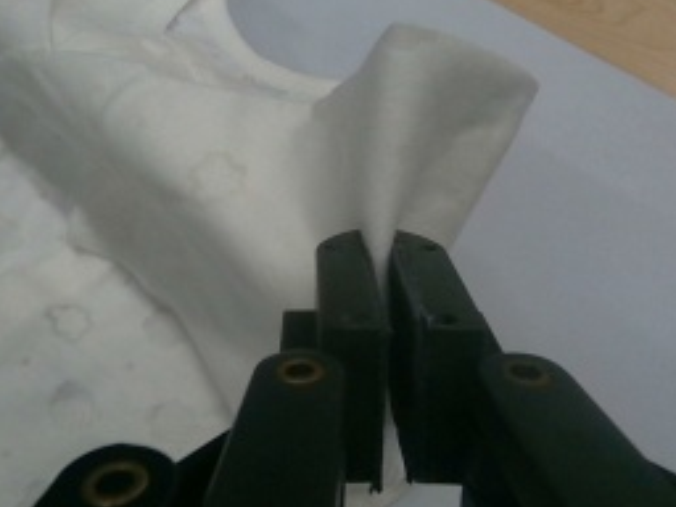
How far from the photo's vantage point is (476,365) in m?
0.08

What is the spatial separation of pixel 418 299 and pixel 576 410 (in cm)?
2.7

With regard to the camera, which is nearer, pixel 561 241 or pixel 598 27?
pixel 561 241

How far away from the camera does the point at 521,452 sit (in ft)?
0.20

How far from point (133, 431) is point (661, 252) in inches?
7.59

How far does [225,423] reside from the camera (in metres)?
0.18

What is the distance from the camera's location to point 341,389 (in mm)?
69

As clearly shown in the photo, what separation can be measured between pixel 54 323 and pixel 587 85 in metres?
0.23

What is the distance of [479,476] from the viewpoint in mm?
74

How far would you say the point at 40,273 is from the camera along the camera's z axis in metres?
0.21

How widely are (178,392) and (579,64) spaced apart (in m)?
0.21

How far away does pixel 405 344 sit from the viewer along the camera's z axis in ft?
0.28

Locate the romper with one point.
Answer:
(162, 175)

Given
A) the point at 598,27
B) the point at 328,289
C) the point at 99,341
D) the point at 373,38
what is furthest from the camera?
the point at 598,27

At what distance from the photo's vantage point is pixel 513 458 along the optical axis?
0.208 feet

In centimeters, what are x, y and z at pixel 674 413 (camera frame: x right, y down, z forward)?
(10.6, 5.0, 18.2)

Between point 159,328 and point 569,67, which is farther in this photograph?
point 569,67

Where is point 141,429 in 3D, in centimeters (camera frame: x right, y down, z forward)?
(-6.3, 5.6, 18.2)
